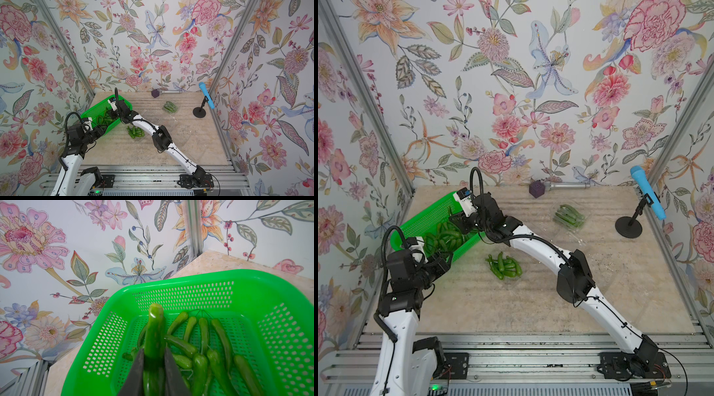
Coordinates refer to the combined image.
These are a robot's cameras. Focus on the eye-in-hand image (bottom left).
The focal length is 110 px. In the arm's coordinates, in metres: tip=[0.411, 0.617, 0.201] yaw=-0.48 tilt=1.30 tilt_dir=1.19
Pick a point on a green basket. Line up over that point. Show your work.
Green basket: at (186, 279)
Spot straight below the gripper: (153, 356)
Gap right in the picture ≈ 0.053 m
Gap up in the picture ≈ 0.165 m
Picture right, in the arm's axes = (cos(yaw), sin(yaw)) = (cos(-0.48), sin(-0.48)) = (0.887, -0.462)
Picture up, in the arm's axes = (-sin(yaw), cos(yaw)) = (0.462, 0.887)
Move = gap right * picture right + gap up * picture up = 0.053 * (0.887, -0.462) + 0.165 * (0.462, 0.887) = (0.123, 0.122) m
Target = tip + move = (0.411, 0.617) + (0.123, 0.122) = (0.534, 0.739) m
Distance to move = sqrt(0.123^2 + 0.122^2) = 0.173 m
Lined up before the move (within 0.02 m)? 0.173 >= 0.02, so no
